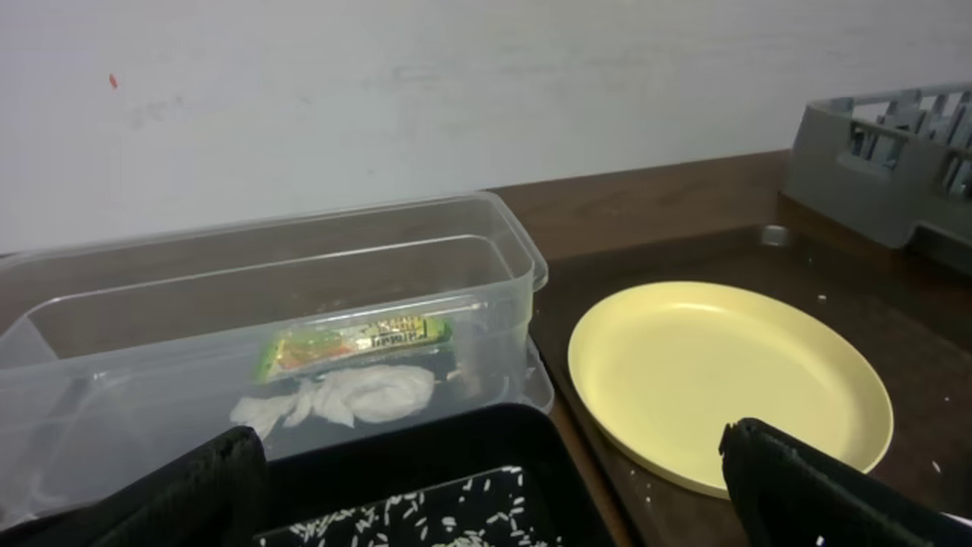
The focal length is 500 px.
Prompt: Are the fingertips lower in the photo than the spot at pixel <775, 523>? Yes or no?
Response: no

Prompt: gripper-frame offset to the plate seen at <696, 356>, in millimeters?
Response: right 144 millimeters, down 130 millimeters, forward 212 millimeters

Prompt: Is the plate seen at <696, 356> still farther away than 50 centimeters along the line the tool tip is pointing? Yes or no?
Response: no

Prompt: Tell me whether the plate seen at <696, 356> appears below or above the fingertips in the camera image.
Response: above

